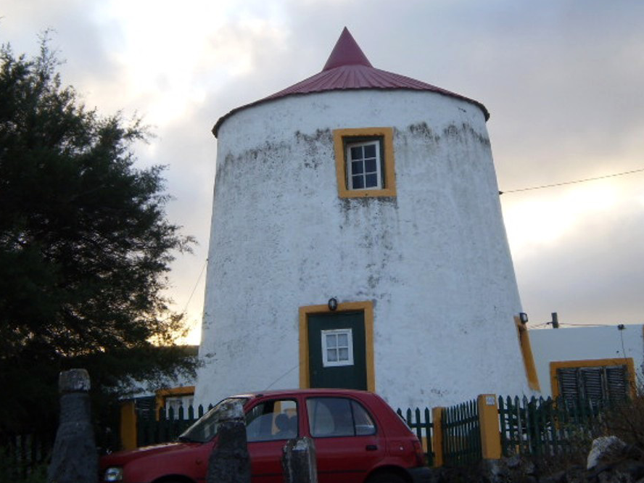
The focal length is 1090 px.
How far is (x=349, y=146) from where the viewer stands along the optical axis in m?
19.9

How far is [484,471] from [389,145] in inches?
282

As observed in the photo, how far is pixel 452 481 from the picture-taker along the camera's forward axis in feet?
49.4

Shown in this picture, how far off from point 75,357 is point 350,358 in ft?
19.1

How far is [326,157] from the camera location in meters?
19.6

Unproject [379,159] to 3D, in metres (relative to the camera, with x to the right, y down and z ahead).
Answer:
(1.04, -1.48, 19.73)

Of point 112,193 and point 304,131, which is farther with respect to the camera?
point 304,131

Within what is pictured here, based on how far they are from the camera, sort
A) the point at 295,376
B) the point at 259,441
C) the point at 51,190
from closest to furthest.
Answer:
the point at 259,441, the point at 51,190, the point at 295,376

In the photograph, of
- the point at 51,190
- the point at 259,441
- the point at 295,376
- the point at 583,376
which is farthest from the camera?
the point at 583,376

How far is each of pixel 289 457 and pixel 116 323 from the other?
213 inches

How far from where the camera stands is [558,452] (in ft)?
44.8

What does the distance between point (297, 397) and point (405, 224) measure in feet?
24.3

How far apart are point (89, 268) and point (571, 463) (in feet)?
23.5

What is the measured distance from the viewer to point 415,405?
18221mm

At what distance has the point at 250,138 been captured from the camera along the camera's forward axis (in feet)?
66.9

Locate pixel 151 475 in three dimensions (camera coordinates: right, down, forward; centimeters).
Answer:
(-177, 242, 1127)

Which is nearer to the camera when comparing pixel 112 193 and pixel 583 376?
pixel 112 193

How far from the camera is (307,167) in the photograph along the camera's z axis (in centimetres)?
1962

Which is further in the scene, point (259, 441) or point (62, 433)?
point (259, 441)

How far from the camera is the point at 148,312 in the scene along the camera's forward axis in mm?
15320

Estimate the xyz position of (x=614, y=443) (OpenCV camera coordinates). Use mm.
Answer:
(2629, 1815, 9838)

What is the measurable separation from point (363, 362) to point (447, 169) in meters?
3.99

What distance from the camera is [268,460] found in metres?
11.8
